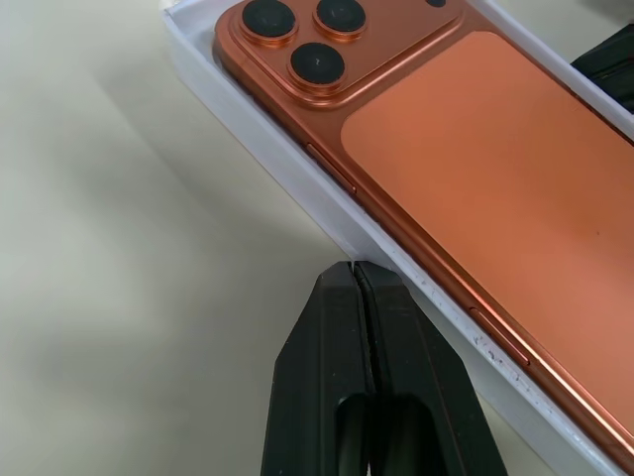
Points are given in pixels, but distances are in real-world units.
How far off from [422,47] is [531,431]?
0.10m

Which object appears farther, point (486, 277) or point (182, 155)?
point (182, 155)

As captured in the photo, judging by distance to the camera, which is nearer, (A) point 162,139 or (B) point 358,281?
(B) point 358,281

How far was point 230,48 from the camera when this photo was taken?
0.317ft

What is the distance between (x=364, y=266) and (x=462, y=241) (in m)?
0.02

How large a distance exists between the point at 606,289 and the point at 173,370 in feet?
0.34

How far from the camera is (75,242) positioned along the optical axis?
0.10 m

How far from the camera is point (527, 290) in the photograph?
85 mm

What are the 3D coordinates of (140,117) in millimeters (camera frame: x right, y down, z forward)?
(-53, -36, 115)

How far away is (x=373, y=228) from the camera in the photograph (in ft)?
0.29

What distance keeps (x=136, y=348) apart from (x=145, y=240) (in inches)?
1.09

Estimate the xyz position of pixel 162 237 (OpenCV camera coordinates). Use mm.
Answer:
(-41, 0, 103)

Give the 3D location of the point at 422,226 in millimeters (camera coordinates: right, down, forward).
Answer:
(23, -3, 87)

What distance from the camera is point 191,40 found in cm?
10.5

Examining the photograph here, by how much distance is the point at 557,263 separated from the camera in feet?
0.29

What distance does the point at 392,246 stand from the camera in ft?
0.29

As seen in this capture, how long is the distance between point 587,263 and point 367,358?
0.06 m

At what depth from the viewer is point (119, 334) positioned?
94mm

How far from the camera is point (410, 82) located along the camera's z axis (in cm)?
10.0

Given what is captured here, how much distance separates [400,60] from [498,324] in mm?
70
